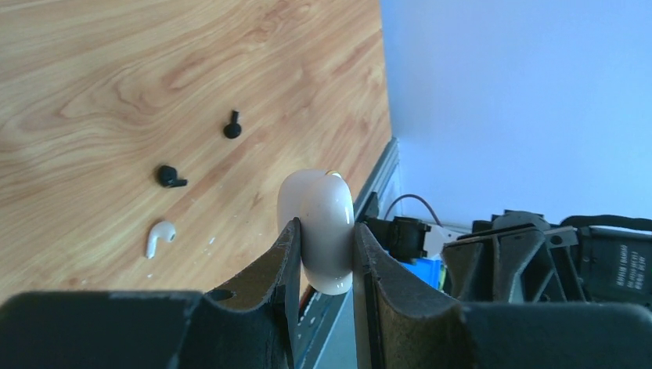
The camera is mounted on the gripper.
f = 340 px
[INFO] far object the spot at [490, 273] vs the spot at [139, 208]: spot at [139, 208]
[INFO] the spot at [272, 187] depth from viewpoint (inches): 16.6
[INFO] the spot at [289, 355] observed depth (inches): 3.7
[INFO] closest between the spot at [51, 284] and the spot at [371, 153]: spot at [51, 284]
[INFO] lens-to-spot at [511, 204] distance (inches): 35.2
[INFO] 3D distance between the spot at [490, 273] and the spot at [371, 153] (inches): 22.6
